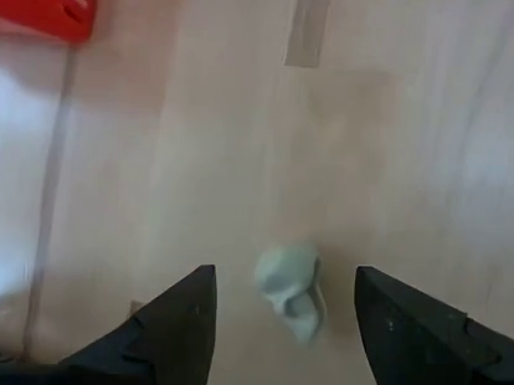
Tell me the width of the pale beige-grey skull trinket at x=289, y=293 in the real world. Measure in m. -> 0.019 m
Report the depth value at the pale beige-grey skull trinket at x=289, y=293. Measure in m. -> 0.133 m
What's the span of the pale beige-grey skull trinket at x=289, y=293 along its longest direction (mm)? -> 32 mm
